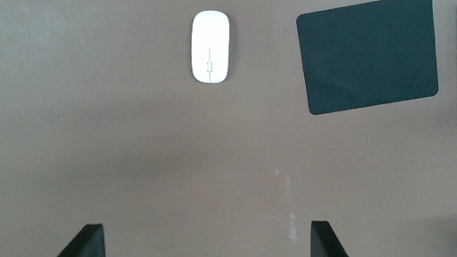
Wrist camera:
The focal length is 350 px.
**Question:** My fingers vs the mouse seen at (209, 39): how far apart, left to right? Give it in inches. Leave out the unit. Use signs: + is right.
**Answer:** -1.0

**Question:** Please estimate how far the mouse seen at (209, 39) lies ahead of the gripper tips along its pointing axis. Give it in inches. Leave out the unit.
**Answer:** 15.3

